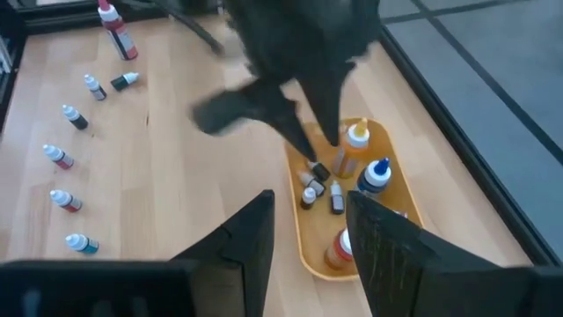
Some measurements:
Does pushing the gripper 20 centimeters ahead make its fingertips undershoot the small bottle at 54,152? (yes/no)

Yes.

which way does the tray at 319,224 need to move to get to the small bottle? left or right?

left

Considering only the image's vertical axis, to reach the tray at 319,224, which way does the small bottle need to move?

down

